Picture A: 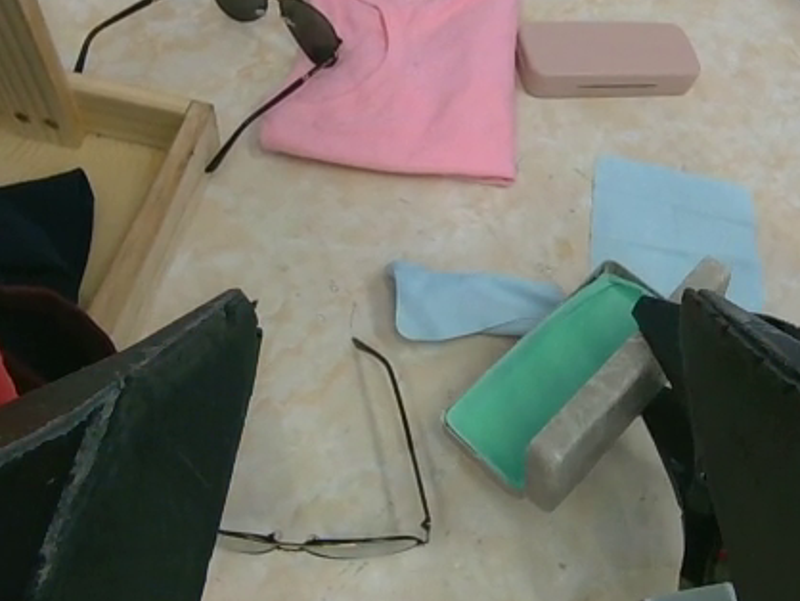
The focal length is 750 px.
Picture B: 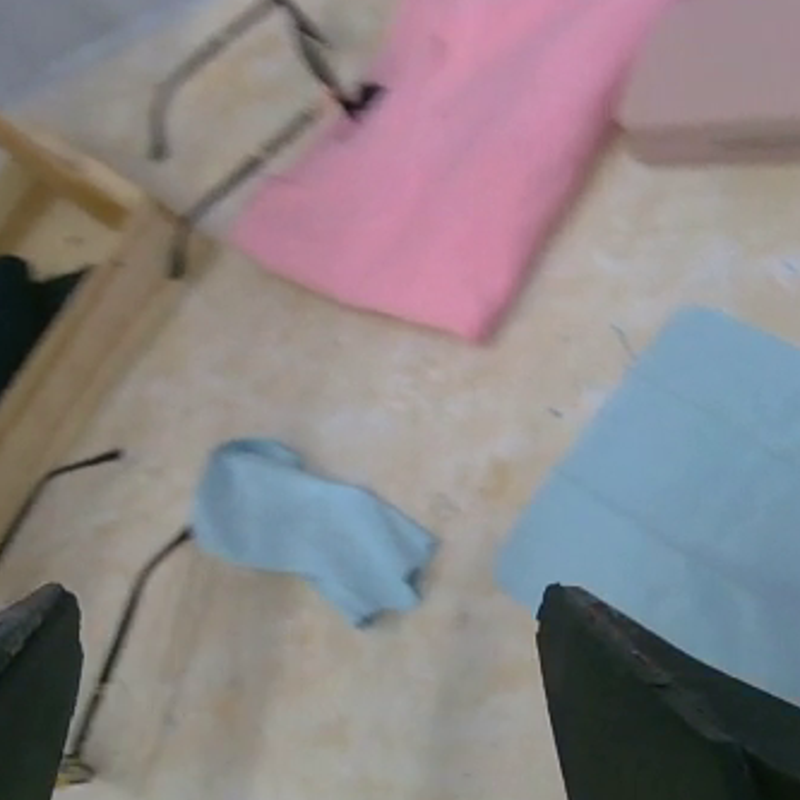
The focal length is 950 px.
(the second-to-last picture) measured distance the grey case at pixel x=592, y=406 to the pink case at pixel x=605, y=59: 379 millimeters
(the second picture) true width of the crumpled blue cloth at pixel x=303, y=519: 48 millimeters
